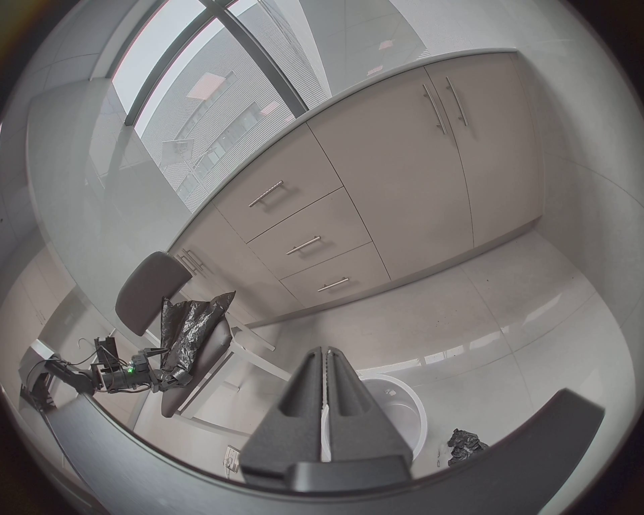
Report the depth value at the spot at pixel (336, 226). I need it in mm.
Estimated at 593 millimetres.

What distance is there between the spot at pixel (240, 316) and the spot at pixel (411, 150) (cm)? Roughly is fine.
~121 centimetres

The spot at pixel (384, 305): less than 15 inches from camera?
No.

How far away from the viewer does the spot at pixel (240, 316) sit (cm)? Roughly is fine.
The depth is 103 centimetres.

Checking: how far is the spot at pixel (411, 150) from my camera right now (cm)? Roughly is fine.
The camera is 42 centimetres from the spot at pixel (411, 150).

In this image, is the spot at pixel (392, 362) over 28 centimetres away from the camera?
Yes.

